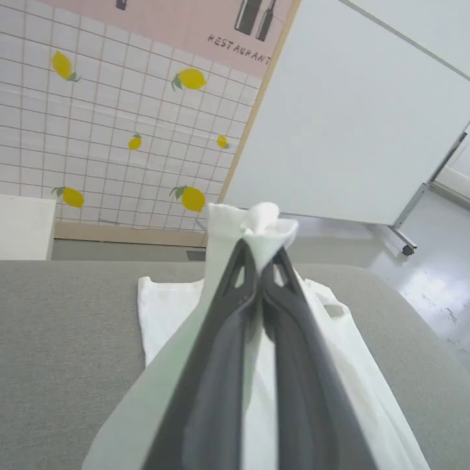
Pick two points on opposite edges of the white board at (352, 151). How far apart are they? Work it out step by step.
True size ≈ 78.5 cm
Edges: (326, 217), (398, 37)
Size in the image = √((398 − 326)² + (217 − 37)²) = 194 px
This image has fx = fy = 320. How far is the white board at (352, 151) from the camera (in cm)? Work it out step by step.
Distance = focal length × true size ÷ size in the image = 320 × 78.5 ÷ 194 = 129.5 cm
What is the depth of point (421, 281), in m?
1.607
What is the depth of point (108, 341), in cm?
37.5
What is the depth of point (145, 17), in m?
0.681
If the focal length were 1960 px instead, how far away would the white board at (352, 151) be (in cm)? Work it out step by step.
Distance = focal length × true size ÷ size in the image = 1960 × 78.5 ÷ 194 = 793.1 cm
